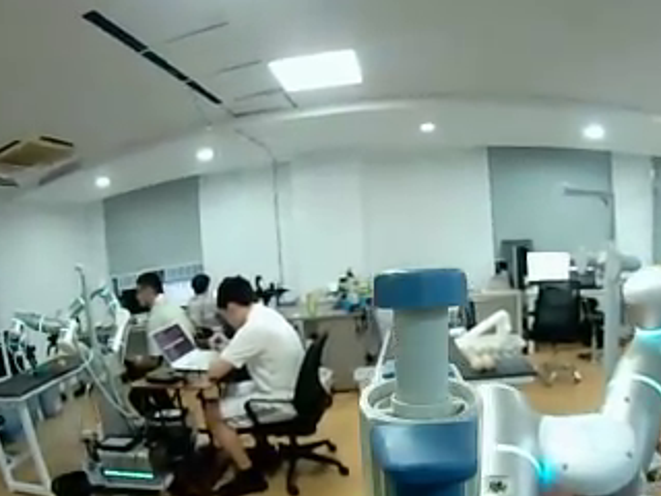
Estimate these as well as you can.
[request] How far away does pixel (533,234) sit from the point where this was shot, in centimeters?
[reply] 511.0
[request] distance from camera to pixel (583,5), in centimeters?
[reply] 187.1
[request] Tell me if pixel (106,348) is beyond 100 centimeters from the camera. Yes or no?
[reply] yes
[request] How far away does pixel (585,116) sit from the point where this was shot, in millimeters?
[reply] 3600
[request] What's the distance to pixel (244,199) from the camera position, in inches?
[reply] 220.8
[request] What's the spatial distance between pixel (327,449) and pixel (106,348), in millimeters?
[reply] 1720
